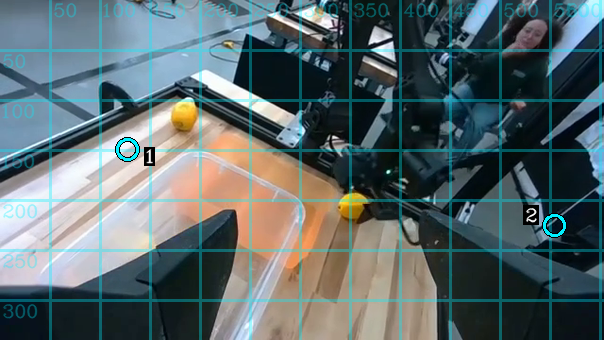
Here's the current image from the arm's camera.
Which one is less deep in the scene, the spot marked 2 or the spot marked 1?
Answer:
the spot marked 1
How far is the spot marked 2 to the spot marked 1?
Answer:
3.3m
